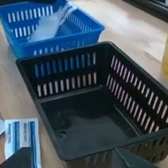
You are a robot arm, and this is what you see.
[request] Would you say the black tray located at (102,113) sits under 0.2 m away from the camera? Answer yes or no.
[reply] no
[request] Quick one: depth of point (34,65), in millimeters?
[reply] I'd say 309 mm.
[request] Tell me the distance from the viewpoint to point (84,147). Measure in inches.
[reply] It's about 11 in away.
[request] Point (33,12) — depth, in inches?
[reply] Its depth is about 18 in.
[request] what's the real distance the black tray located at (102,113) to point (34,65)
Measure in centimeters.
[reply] roughly 9 cm
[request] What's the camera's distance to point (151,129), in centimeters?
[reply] Its depth is about 27 cm.
